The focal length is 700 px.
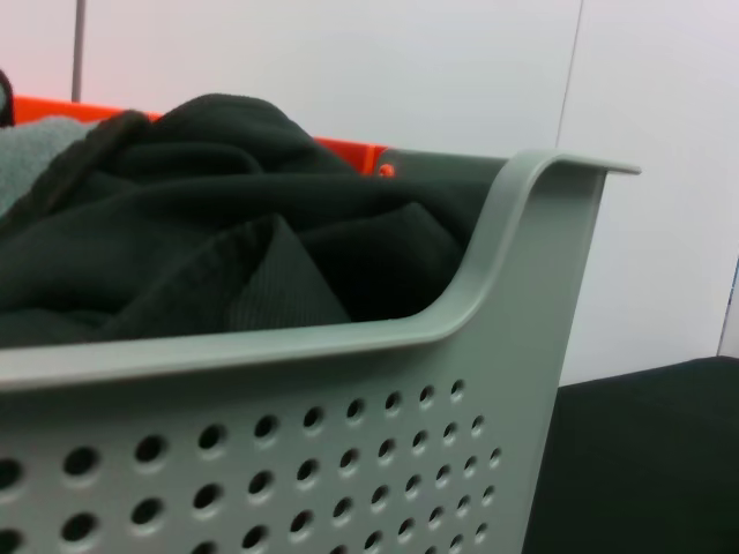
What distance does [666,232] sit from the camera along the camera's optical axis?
74.6cm

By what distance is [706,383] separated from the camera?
0.779 meters

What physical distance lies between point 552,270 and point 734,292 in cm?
79.6

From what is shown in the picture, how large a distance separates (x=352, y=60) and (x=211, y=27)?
102 mm

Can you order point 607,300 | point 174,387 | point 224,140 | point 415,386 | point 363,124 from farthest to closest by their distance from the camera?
point 607,300 > point 363,124 > point 224,140 > point 415,386 > point 174,387

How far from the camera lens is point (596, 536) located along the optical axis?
468mm

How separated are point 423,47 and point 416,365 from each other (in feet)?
1.283

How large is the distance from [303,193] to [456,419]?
0.067 meters

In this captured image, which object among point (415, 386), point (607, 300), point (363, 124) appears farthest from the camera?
point (607, 300)

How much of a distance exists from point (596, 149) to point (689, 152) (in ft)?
0.493

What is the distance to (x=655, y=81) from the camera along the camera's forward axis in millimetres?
662

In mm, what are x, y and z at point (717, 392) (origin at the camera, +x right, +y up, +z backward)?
(378, -120, -754)

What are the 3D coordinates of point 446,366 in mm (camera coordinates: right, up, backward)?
(19, -19, -155)

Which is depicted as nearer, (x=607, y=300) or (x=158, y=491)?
(x=158, y=491)

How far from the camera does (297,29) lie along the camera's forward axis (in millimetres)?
432

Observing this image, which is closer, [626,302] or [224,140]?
[224,140]

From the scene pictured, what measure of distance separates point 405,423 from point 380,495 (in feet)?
0.061

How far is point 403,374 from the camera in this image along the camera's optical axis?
0.479 ft

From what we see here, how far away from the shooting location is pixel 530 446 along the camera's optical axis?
7.46 inches

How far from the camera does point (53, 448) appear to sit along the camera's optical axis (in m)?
0.102

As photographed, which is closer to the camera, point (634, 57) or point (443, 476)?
point (443, 476)

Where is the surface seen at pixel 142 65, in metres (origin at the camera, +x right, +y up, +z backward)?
(-0.117, 0.115, -0.378)

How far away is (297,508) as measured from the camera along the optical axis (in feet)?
0.451
